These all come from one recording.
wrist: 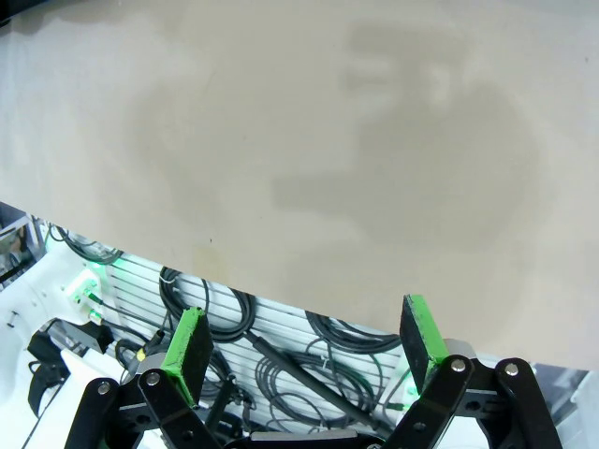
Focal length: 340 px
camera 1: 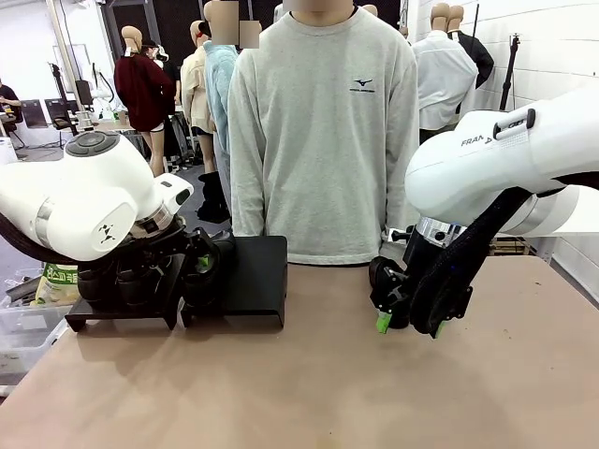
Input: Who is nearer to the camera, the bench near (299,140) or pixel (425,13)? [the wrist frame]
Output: Pixel (425,13)
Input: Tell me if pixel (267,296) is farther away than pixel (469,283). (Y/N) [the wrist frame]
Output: Y
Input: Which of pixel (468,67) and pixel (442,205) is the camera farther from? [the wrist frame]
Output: Pixel (442,205)
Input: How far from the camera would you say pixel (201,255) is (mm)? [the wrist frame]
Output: 366 millimetres
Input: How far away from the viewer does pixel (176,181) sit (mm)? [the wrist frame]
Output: 339 millimetres
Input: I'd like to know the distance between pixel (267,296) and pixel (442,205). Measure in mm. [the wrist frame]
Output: 196 millimetres
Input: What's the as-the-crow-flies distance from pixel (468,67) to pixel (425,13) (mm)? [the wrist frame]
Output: 47 millimetres
